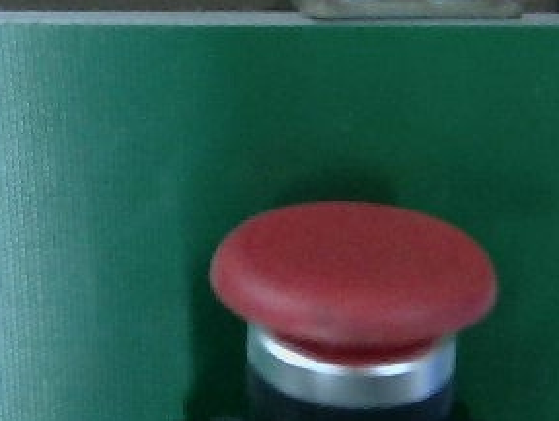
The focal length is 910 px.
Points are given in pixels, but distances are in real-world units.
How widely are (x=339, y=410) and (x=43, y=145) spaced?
62 mm

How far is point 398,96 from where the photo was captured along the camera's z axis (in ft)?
0.468

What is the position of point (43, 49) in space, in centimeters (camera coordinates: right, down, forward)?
(-3.7, -2.5, 14.0)

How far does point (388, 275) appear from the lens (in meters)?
0.132

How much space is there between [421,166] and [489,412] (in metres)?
0.045

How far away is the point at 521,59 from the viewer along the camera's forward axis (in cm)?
14.1

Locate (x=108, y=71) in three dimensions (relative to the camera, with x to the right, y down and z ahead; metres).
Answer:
(-0.027, -0.022, 0.142)

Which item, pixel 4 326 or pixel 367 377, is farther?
pixel 4 326

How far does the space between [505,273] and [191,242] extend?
0.052 m

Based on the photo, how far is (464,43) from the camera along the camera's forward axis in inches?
5.51

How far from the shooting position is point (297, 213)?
0.144 metres

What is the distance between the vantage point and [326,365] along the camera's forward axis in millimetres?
131

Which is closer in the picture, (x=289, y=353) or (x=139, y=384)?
(x=289, y=353)

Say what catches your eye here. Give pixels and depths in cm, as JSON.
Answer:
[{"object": "red-capped button", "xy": [351, 267], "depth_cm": 13.3}]

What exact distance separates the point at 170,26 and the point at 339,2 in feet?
0.089

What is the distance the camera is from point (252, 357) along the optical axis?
141 mm

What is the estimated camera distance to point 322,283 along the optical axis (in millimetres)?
130
